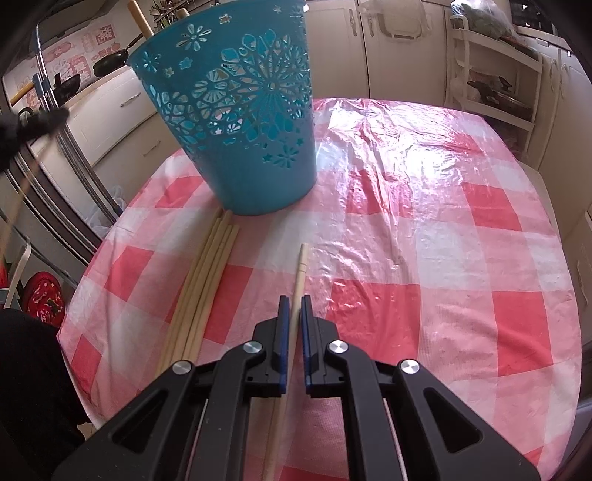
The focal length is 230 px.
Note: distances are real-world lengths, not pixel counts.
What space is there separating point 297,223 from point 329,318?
3.13 inches

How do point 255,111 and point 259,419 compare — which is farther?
point 255,111

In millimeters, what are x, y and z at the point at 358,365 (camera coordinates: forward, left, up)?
(68, -21, -40)

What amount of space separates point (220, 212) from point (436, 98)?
109.0 centimetres

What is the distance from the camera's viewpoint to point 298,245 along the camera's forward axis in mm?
161

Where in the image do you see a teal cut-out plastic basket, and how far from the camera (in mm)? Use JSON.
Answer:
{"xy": [241, 110], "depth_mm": 113}

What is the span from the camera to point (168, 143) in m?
1.12

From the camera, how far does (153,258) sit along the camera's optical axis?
0.18 m

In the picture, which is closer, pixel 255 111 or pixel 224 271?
pixel 255 111

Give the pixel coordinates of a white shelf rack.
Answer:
(496, 74)

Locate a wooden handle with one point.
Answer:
[138, 18]

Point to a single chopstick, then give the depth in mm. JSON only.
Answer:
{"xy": [302, 262], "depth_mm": 151}

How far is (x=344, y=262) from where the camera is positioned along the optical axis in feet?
0.48

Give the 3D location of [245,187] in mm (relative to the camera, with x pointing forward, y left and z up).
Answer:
(163, 37, 45)

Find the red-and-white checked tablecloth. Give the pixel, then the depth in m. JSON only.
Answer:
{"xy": [425, 259], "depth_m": 0.132}

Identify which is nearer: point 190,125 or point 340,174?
point 190,125

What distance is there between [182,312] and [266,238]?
8.3 centimetres

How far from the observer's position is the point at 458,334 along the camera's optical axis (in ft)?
0.32

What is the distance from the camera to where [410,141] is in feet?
0.71

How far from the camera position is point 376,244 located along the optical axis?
0.484 feet

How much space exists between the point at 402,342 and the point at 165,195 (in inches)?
11.16

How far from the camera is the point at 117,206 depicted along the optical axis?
0.51 metres
